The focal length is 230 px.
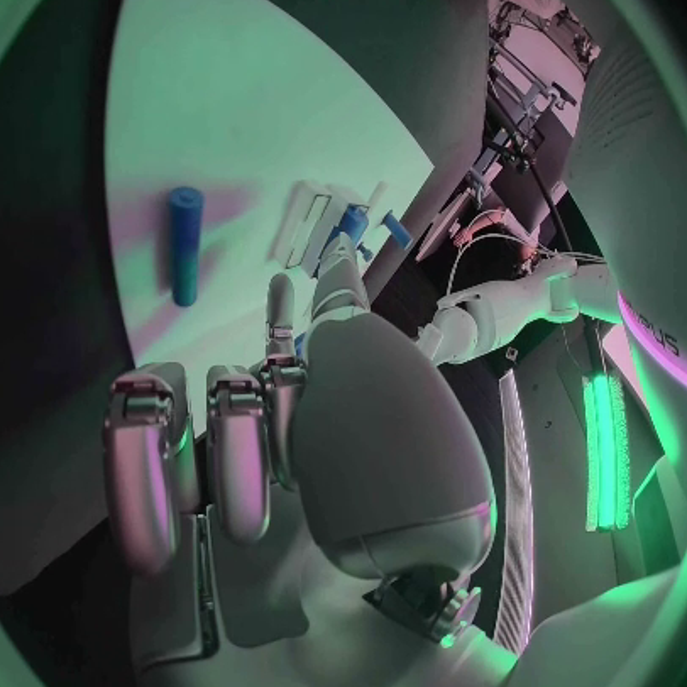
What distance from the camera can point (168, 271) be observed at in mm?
91

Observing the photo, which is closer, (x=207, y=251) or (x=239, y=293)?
(x=207, y=251)

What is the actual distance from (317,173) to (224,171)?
0.223ft

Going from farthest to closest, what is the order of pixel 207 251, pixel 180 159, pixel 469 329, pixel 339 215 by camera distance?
1. pixel 469 329
2. pixel 339 215
3. pixel 207 251
4. pixel 180 159

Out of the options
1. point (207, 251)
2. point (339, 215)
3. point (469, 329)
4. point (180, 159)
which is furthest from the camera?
point (469, 329)

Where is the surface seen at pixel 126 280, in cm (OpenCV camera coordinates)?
(-9.7, -2.3, 7.1)

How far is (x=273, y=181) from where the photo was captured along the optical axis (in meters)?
0.110

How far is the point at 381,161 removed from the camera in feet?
0.594

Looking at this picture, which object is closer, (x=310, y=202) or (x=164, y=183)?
(x=164, y=183)

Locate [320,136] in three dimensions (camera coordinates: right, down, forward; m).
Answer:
(-0.011, -0.097, 0.112)

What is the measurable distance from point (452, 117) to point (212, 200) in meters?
0.319

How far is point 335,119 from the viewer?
0.110m

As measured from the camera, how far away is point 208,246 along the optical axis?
0.344ft

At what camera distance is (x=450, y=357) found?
381 millimetres

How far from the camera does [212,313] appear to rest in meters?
0.146

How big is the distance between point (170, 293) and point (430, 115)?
0.272 m

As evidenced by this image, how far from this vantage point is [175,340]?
0.421ft

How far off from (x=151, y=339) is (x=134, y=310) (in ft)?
0.089

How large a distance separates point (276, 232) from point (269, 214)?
0.017 meters

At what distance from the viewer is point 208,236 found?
3.93 inches

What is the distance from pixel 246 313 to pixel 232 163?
11.8 centimetres

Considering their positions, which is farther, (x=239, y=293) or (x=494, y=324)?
(x=494, y=324)

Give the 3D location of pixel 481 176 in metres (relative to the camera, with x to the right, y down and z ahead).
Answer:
(0.809, -0.758, 1.055)
